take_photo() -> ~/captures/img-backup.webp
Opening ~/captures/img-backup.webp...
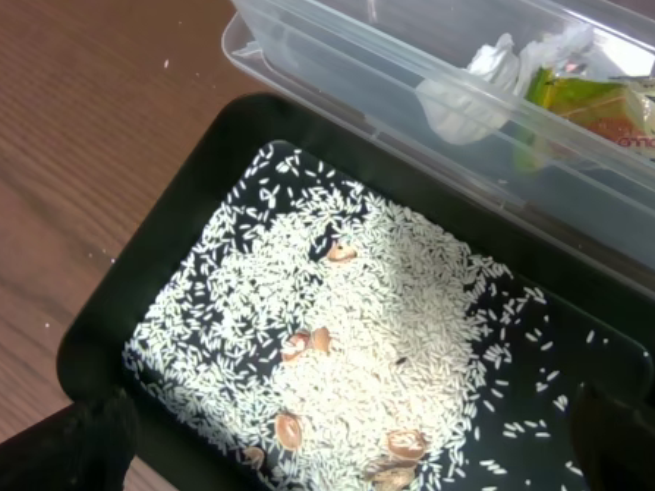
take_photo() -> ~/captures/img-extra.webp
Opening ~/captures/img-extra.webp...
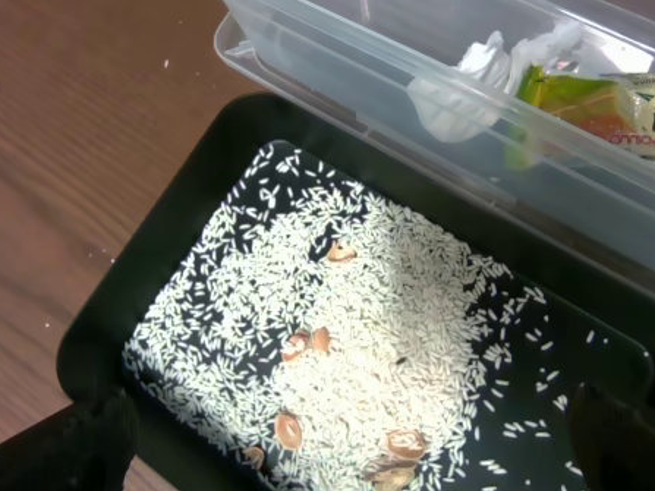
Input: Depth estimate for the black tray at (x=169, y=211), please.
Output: 261 mm
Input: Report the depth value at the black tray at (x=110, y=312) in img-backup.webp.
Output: 261 mm
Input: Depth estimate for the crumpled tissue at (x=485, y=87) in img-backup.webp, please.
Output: 172 mm
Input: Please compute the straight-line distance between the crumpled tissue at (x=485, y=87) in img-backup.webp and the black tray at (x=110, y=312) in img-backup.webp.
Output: 218 mm
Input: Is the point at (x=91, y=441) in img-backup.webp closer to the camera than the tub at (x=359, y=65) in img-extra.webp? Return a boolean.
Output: True
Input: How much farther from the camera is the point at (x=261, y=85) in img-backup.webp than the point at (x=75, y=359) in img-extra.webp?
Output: 54 mm
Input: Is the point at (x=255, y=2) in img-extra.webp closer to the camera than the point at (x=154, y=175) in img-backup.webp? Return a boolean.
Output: True
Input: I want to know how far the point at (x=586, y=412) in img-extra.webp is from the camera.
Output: 80 mm
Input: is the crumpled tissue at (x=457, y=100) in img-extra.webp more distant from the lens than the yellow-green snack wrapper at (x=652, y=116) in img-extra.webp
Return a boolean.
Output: False
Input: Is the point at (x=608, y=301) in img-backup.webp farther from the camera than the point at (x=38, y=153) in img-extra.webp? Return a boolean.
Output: False
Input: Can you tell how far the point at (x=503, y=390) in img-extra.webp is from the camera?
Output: 239 mm
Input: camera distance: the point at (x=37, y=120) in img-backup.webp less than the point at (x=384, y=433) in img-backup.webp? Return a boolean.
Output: False
